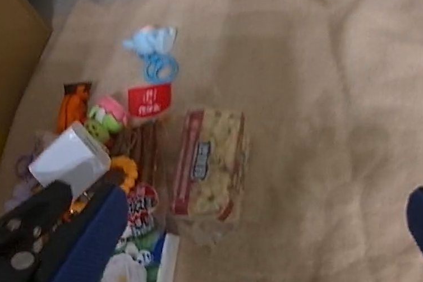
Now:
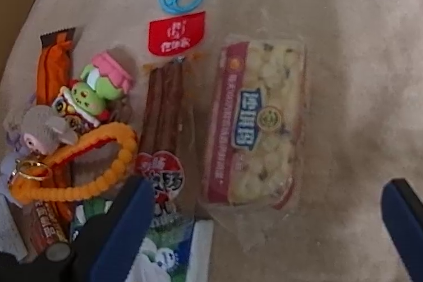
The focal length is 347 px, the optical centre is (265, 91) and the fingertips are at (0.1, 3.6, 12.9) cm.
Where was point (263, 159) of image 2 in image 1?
[211, 187]
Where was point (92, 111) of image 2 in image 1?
[101, 139]
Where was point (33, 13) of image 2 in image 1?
[40, 71]
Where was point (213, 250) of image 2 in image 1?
[179, 255]
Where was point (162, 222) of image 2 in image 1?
[142, 232]
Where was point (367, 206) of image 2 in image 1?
[289, 224]
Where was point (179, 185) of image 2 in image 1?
[155, 205]
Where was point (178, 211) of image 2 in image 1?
[154, 222]
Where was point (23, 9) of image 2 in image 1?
[30, 66]
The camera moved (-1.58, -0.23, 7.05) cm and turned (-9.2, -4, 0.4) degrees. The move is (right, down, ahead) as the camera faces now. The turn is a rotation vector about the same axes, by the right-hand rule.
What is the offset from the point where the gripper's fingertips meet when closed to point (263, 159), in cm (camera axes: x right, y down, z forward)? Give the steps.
Same point in image 1: (211, 187)
Lens distortion: too large to triangulate
Estimated depth ≈ 13.0 cm
Right of the camera = (x − centre x) × depth / focal length = (263 − 265) × 13.0 / 347 = -0.1 cm
Down from the camera = (y − centre y) × depth / focal length = (159 − 91) × 13.0 / 347 = 2.5 cm
From the fingertips = (right, down, depth) − fingertips = (-0.1, 2.5, 13.0) − (0.1, 3.6, 12.9) = (-0.2, -1.1, 0.1) cm
Would the fingertips close on that exact spot? yes
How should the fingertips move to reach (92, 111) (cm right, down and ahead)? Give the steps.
Same point in image 1: (101, 139)
Lens distortion: too large to triangulate
Estimated depth ≈ 18.0 cm
Right of the camera ≈ -9.9 cm
Down from the camera ≈ 1.1 cm
From the fingertips = (right, down, depth) − fingertips = (-9.9, 1.1, 18.0) − (0.1, 3.6, 12.9) = (-10.0, -2.5, 5.1) cm
Would the fingertips close on that exact spot? no
